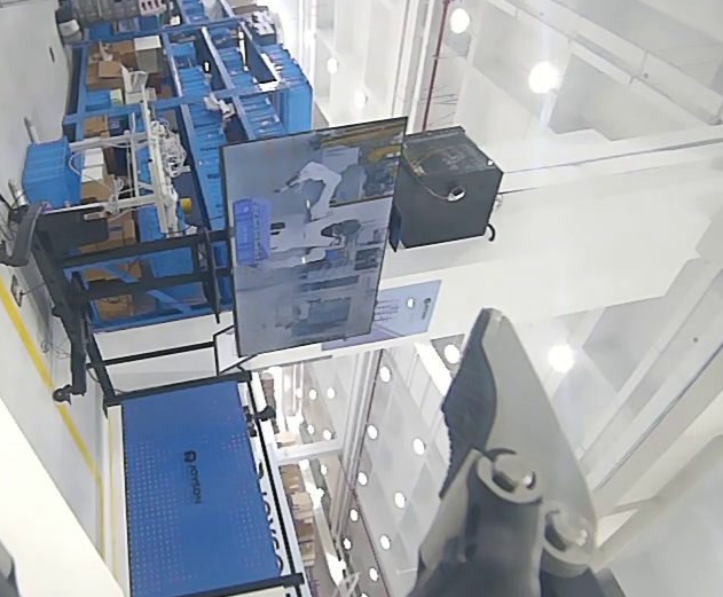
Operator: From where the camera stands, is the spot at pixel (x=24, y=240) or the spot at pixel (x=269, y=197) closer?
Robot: The spot at pixel (x=24, y=240)
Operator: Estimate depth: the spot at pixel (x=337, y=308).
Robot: 3.29m
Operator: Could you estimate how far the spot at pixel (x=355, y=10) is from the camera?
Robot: 5.81m
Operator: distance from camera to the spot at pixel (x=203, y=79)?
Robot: 4.17m
